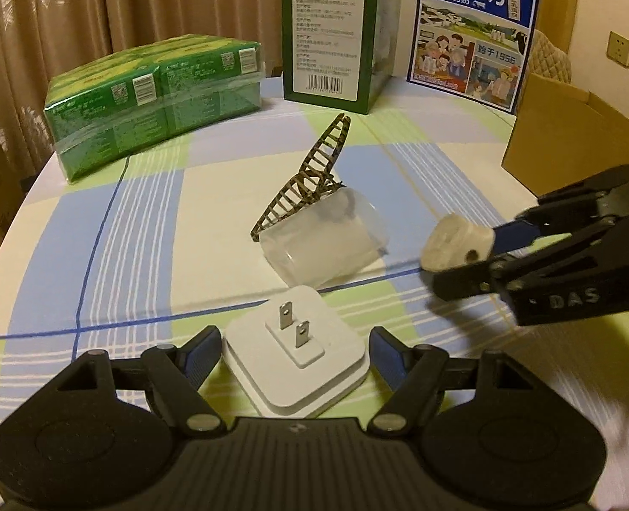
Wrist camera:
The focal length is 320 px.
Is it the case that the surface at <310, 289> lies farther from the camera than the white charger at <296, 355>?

yes

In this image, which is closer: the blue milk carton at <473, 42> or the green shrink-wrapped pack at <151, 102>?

the green shrink-wrapped pack

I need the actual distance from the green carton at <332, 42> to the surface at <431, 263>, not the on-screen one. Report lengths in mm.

321 mm

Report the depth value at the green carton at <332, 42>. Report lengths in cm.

34.0 cm

